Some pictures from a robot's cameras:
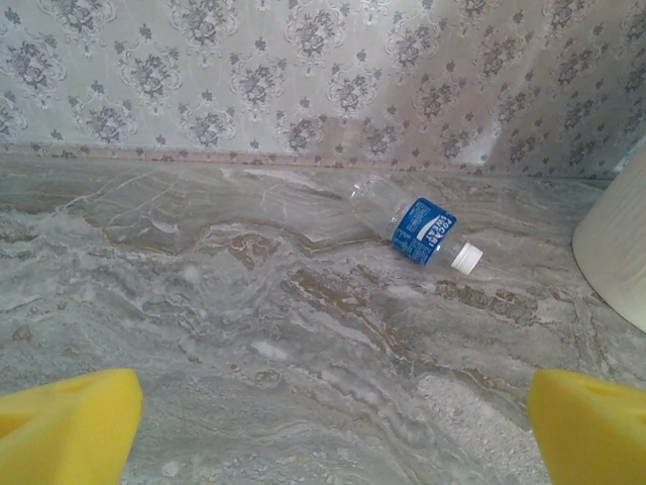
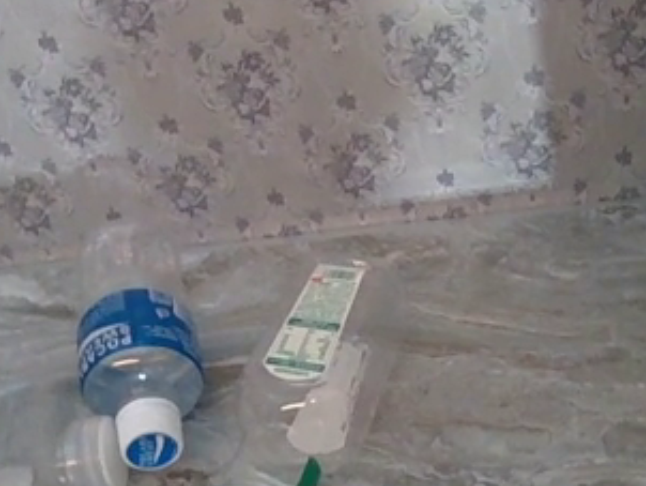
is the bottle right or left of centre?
left
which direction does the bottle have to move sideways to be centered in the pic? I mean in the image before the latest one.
left
